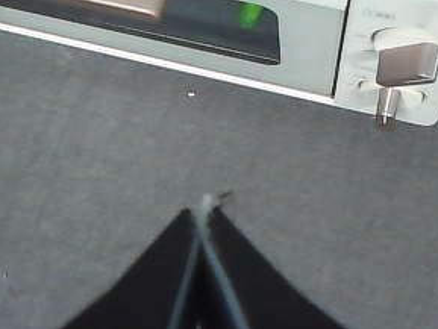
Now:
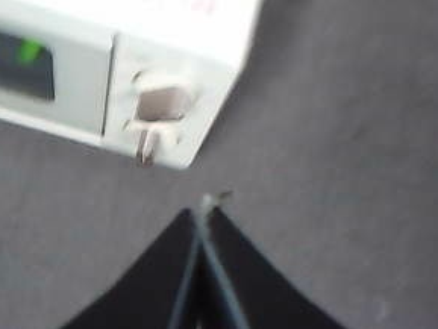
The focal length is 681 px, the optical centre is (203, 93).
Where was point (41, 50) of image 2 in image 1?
[265, 11]
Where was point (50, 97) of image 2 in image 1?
[276, 61]
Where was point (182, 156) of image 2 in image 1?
[429, 113]
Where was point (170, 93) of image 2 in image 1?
[418, 49]
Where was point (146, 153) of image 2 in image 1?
[387, 113]
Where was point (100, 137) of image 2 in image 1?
[332, 98]
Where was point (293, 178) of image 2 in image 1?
out of view
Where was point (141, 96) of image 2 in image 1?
[382, 54]
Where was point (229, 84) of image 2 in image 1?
out of view
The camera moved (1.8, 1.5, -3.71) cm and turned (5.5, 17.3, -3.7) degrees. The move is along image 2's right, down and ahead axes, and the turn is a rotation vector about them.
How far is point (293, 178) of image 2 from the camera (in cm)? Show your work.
Match in image 1: out of view, so can't triangulate
Estimated depth ≈ 53.3 cm
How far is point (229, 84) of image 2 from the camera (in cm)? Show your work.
Match in image 1: out of view, so can't triangulate
Estimated depth ≈ 35.2 cm
